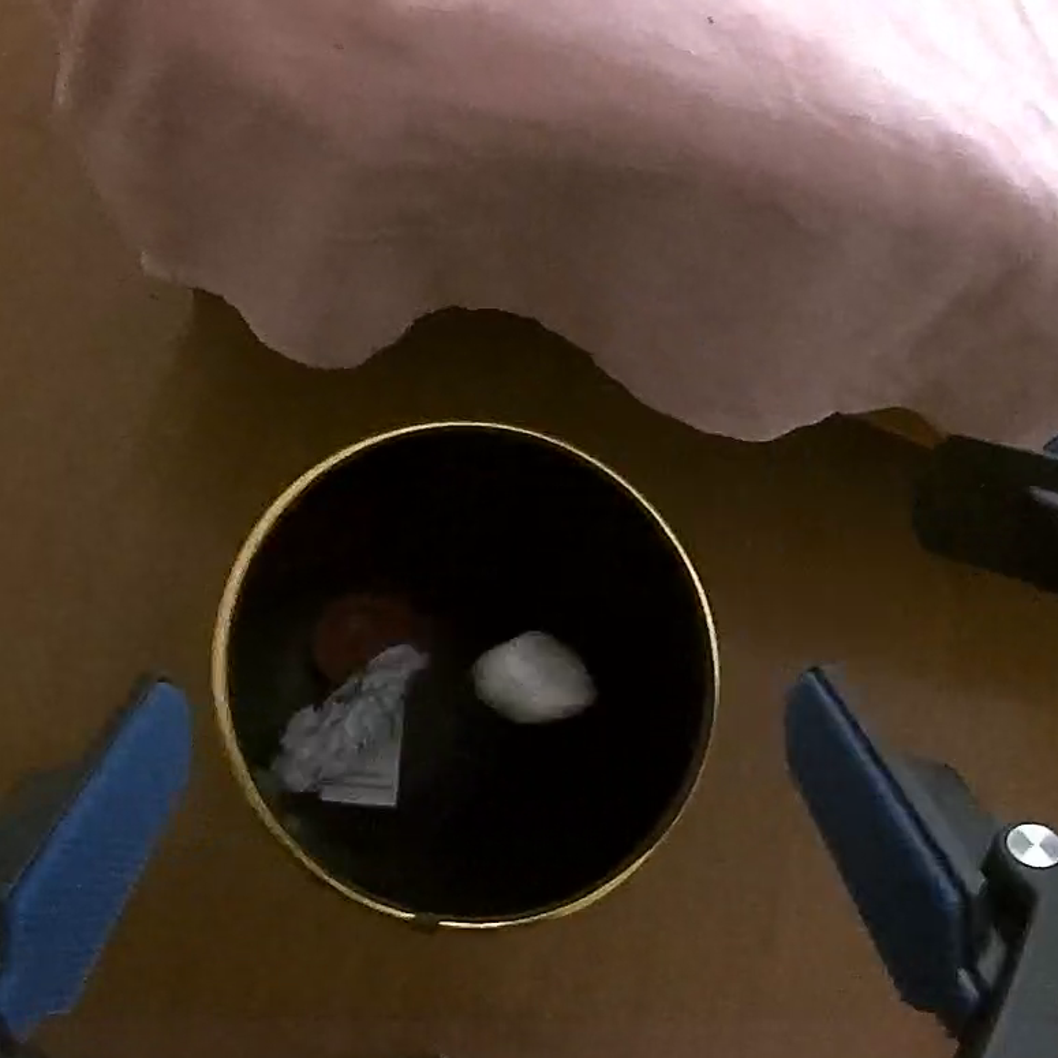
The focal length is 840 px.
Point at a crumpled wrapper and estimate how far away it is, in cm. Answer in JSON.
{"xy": [347, 731], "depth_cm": 47.9}
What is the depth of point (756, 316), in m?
0.384
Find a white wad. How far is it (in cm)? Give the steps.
Pixel: (534, 676)
Opposite edges: (486, 705), (580, 658)
Size in the image = √((580 - 486)² + (705 - 658)²) = 105 px
Actual size ≈ 6.9 cm
Distance = focal length × actual size / size in the image = 840 × 6.9 / 105 = 55.2 cm
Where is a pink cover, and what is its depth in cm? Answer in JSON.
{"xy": [681, 21], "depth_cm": 30.3}
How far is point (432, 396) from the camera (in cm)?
67.8
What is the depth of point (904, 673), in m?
0.700
